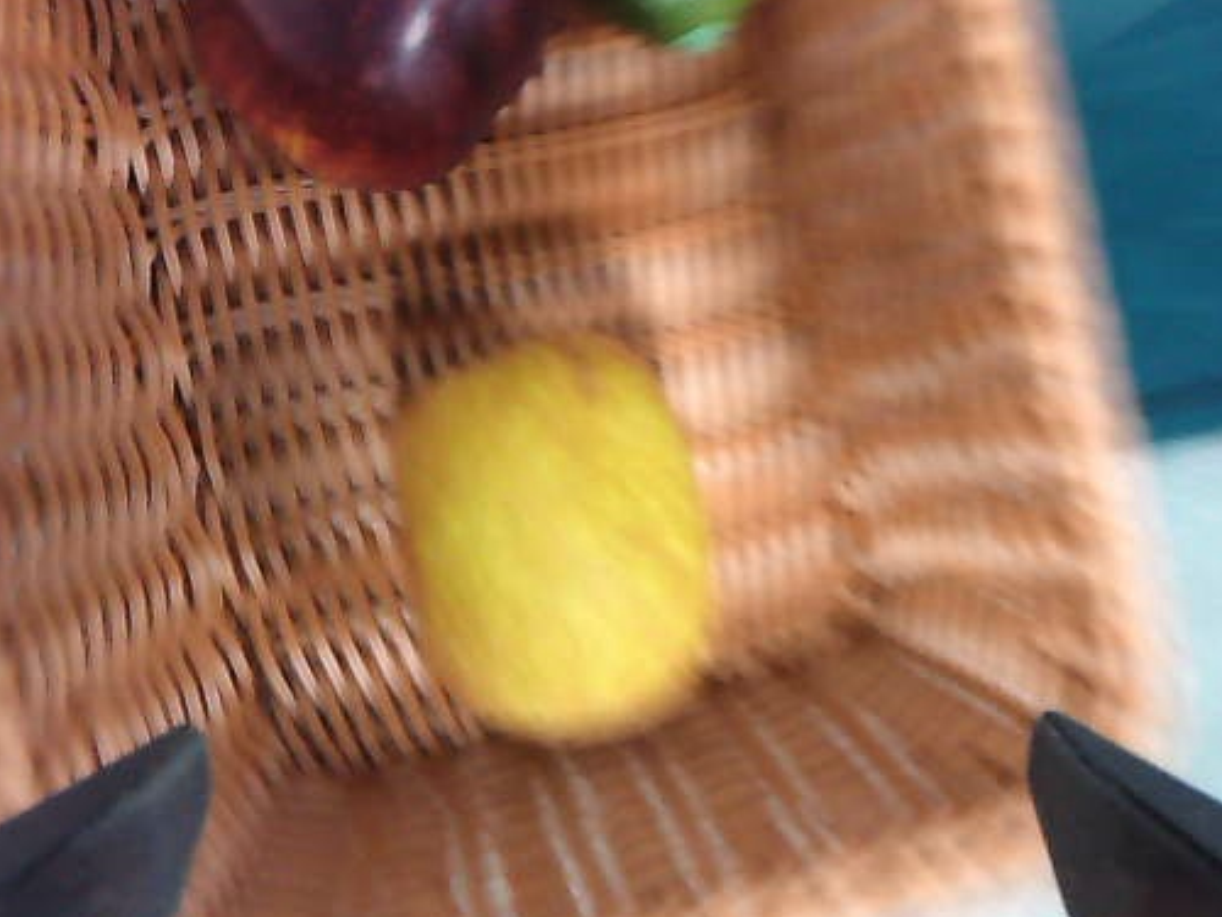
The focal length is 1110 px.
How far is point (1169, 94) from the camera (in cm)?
25.2
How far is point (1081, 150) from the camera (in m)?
0.25
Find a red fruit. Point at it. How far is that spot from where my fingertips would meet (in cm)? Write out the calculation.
Where the fingertips would meet: pixel (633, 750), depth ≈ 12.3 cm
Red fruit: pixel (370, 28), depth ≈ 16.9 cm
Forward = object depth - fingertip depth = 16.9 - 12.3 = 4.6 cm
Right of the fingertips ≈ -4.0 cm
Down from the fingertips ≈ -9.9 cm
Straight-line distance = sqrt(forward^2 + right^2 + down^2) = sqrt(4.6^2 + (-4.0)^2 + (-9.9)^2) = 11.6 cm
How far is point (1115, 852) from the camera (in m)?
0.10
